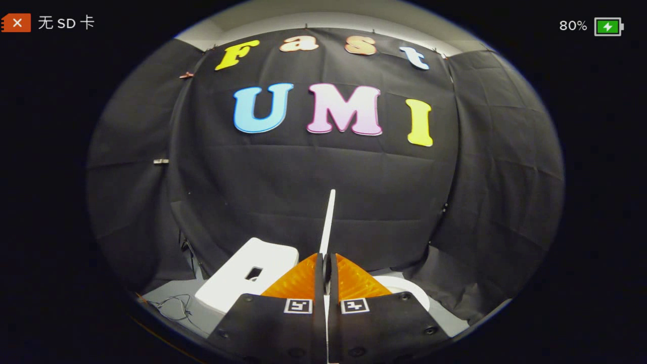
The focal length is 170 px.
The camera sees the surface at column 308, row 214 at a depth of 0.81 m.
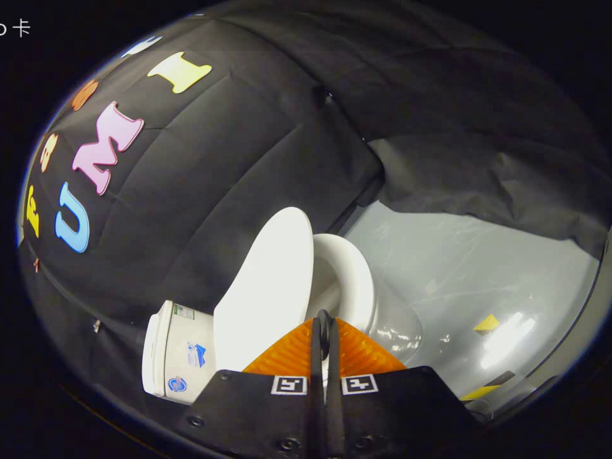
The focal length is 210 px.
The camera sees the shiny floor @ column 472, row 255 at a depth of 0.50 m.
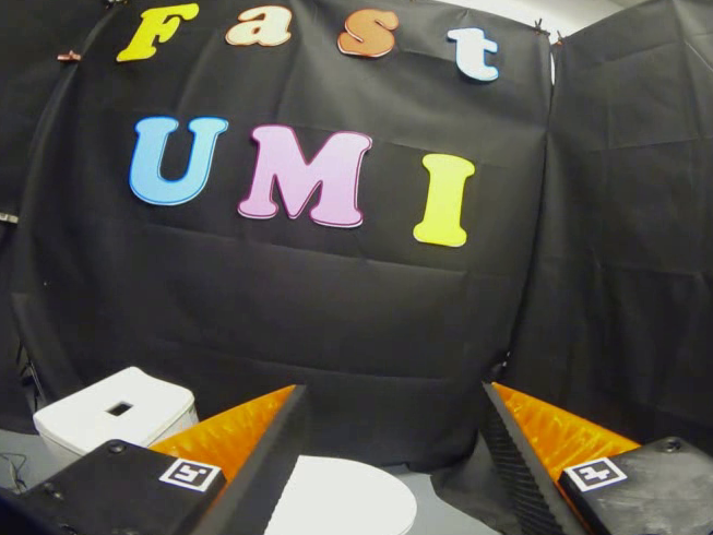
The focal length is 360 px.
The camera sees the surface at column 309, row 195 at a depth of 0.99 m.
